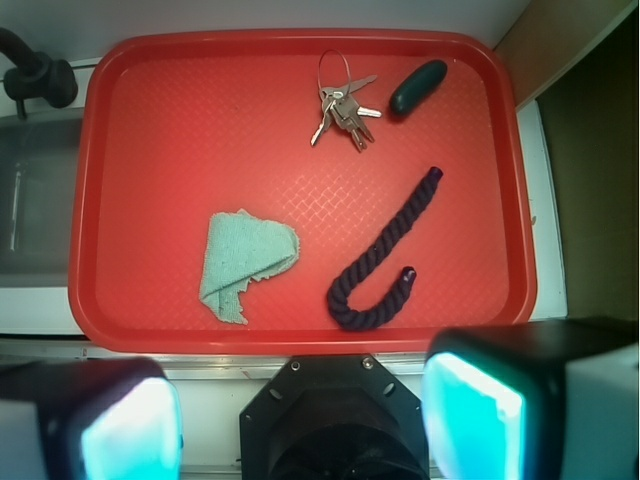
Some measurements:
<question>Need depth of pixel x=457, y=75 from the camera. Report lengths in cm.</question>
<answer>about 34.0 cm</answer>
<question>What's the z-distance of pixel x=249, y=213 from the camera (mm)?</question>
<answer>about 315 mm</answer>
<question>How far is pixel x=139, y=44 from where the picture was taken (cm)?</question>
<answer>about 32.3 cm</answer>
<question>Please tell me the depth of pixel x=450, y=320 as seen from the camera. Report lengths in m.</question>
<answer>about 0.308 m</answer>
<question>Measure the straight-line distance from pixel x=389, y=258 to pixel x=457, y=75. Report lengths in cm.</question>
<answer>about 21.2 cm</answer>
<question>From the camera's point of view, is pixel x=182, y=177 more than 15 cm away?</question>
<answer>yep</answer>
